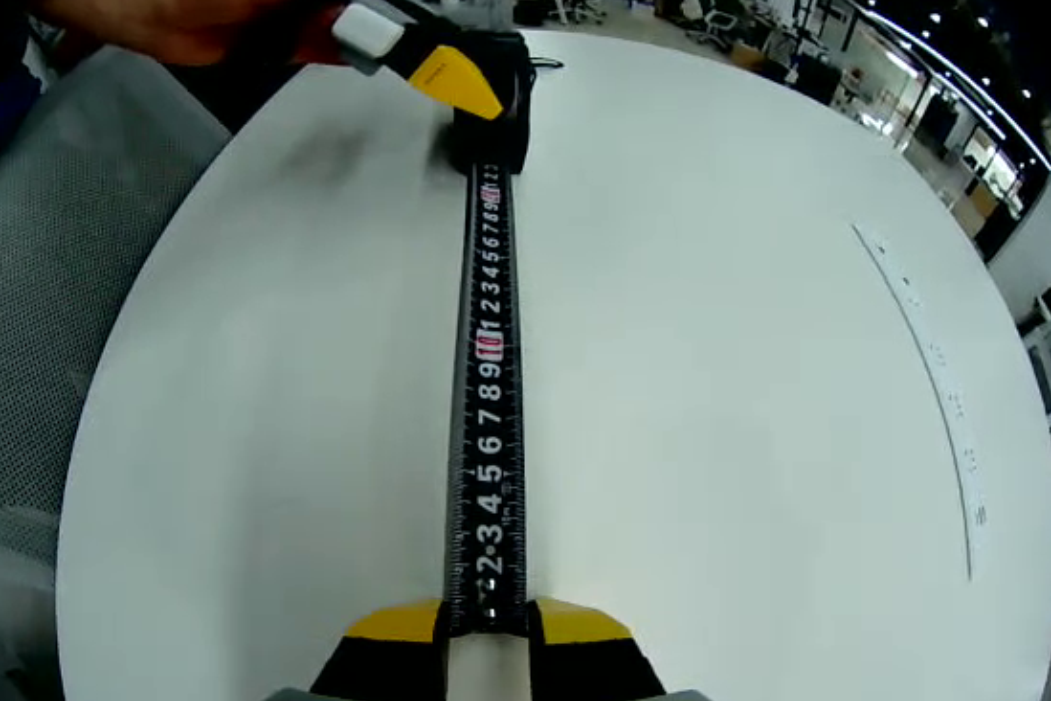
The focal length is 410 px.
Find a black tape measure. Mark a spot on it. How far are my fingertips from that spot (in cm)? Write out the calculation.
Where the fingertips would meet: at (491, 596), depth ≈ 12.5 cm
Black tape measure: at (487, 533), depth ≈ 11.8 cm
Forward = object depth - fingertip depth = 11.8 - 12.5 = -0.7 cm
Right of the fingertips ≈ -0.2 cm
Down from the fingertips ≈ -2.5 cm
Total distance = √(forward² + right² + down²) = √((-0.7)² + (-0.2)² + (-2.5)²) = 2.6 cm
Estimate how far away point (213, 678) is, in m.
0.114
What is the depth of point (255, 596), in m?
0.129
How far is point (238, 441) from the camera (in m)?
0.155
